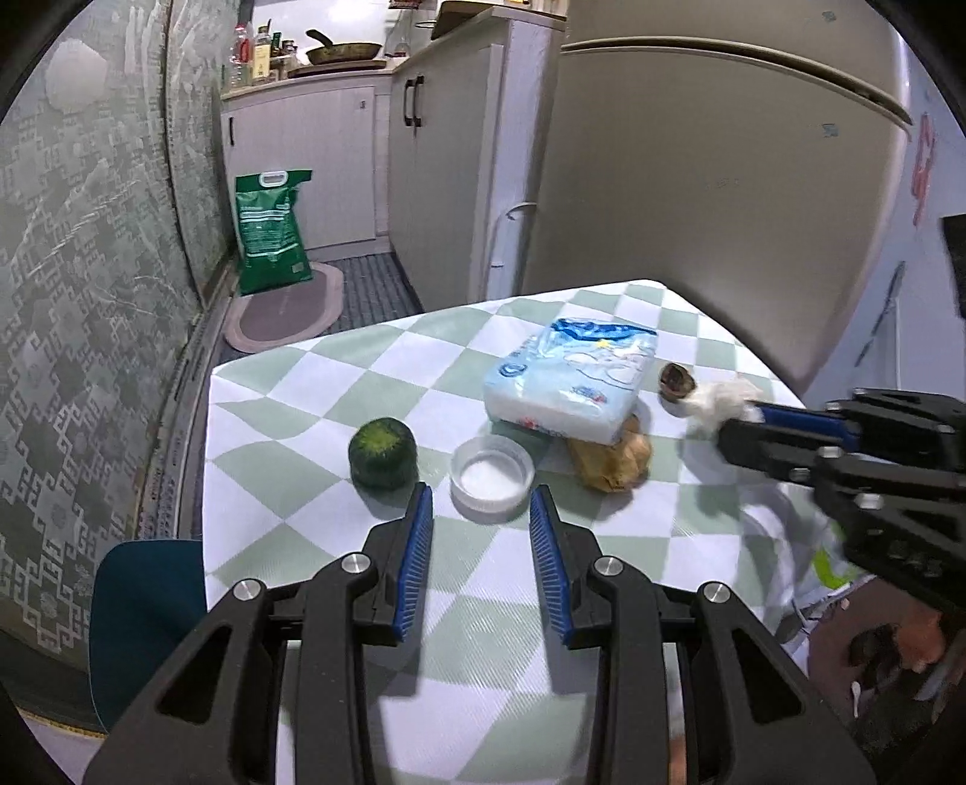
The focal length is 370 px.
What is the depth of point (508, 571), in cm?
10.8
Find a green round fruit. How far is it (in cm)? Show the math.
Pixel: (382, 452)
Opposite edges: (378, 418), (387, 493)
Size in pixels = √((387 − 378)² + (493 − 418)²) = 76 px
Actual size ≈ 2.7 cm
Depth = focal length × actual size ÷ size in pixels = 370 × 2.7 ÷ 76 = 13.1 cm
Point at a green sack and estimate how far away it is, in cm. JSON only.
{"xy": [272, 232], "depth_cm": 99.3}
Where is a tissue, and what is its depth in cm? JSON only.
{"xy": [719, 401], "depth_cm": 12.0}
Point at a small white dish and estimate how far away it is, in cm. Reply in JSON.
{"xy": [492, 480], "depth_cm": 13.6}
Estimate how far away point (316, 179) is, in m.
1.022
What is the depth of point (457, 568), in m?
0.109
